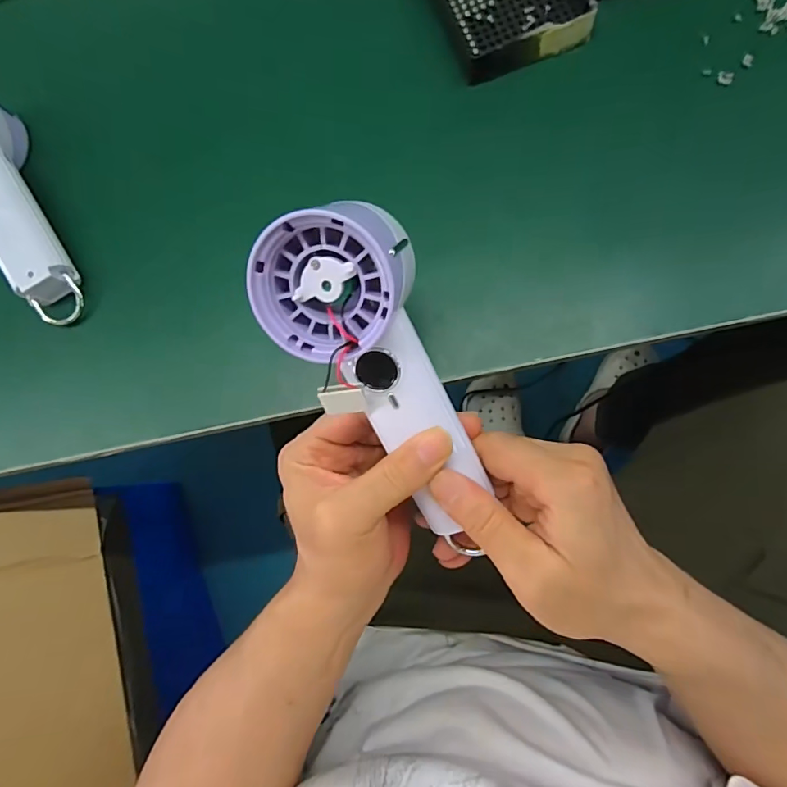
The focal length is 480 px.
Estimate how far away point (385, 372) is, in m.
0.215
